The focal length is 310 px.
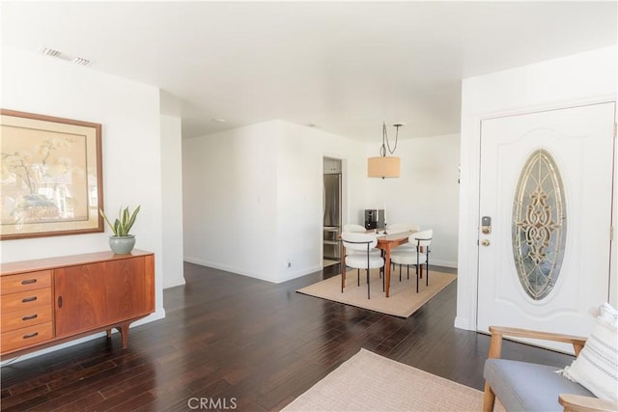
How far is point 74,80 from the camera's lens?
9.06 feet

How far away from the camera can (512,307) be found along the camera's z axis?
9.52 ft

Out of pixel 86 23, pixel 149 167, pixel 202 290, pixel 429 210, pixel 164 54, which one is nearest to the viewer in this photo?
pixel 86 23

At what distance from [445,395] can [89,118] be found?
3.67 m

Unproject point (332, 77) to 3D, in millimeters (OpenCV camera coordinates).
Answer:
(232, -1258, 3041)

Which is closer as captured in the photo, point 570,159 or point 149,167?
point 570,159

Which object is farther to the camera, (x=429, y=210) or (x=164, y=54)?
(x=429, y=210)

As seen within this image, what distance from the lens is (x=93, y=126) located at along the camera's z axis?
112 inches

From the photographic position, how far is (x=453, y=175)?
5824mm

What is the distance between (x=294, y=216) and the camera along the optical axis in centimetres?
512

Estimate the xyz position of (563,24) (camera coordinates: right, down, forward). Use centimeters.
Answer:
(173, -123, 211)

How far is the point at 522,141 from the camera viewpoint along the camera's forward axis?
9.31 feet

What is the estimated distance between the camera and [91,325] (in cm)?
244

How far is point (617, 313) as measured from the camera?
4.80 feet

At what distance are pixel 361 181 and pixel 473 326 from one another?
13.3 ft

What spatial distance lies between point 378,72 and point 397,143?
3.74 meters

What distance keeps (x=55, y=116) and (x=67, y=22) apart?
3.01 feet

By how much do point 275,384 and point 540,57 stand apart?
3355mm

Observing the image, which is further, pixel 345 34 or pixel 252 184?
pixel 252 184

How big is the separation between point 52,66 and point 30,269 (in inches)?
67.3

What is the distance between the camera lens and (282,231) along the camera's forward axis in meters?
4.89

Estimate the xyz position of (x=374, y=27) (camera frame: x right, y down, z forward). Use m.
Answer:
(0.45, -1.24, 2.15)

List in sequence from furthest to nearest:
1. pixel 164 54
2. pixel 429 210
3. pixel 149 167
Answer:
pixel 429 210 > pixel 149 167 > pixel 164 54
